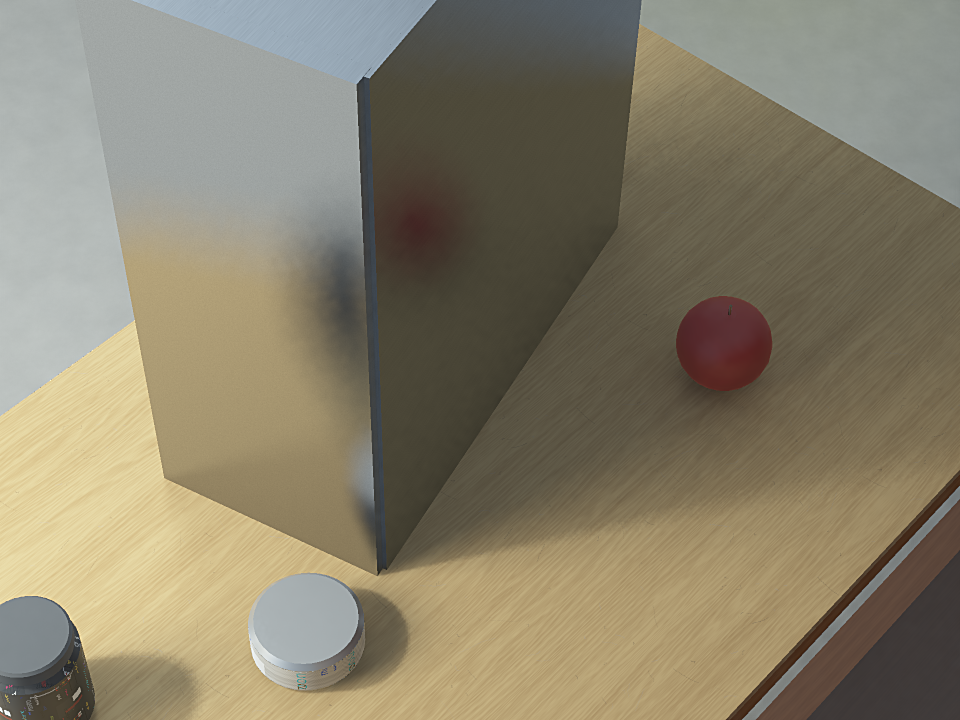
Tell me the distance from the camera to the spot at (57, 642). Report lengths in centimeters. 127
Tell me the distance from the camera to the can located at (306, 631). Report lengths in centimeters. 136
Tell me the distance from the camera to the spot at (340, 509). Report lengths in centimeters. 139
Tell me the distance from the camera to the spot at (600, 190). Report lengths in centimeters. 158
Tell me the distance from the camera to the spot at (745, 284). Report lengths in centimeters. 163
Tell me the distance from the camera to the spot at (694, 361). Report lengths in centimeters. 152
